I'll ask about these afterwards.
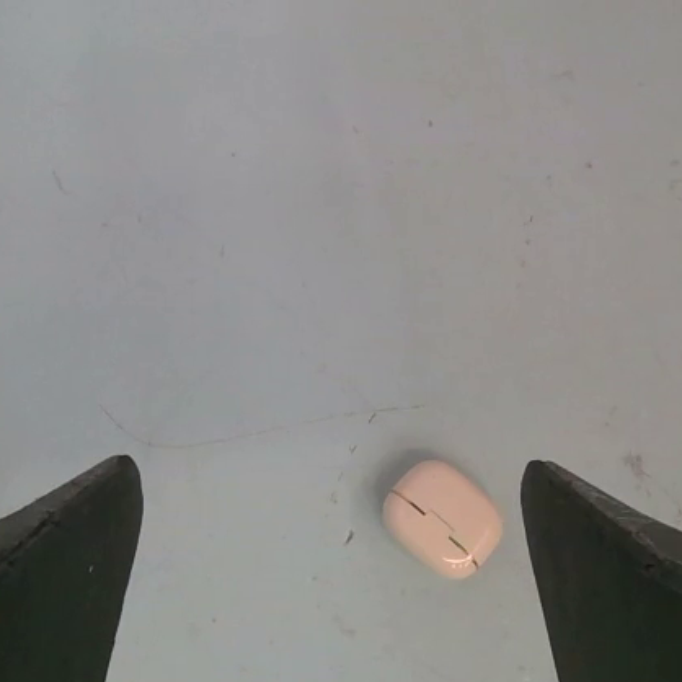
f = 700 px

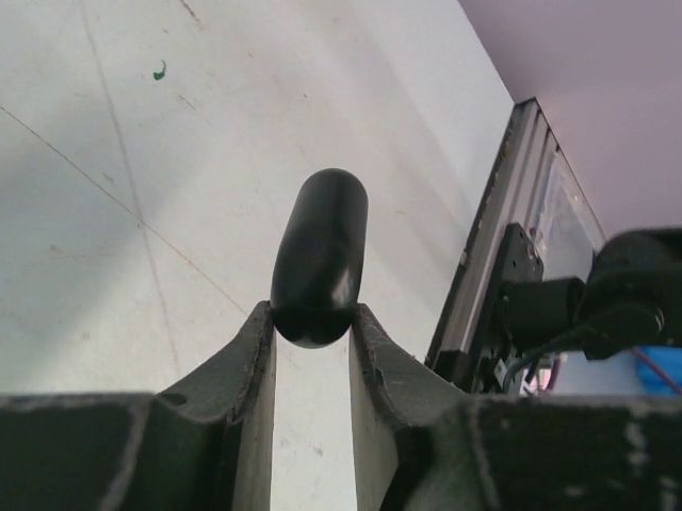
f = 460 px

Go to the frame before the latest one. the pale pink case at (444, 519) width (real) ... 5.4 centimeters
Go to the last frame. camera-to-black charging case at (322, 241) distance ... 13.0 centimeters
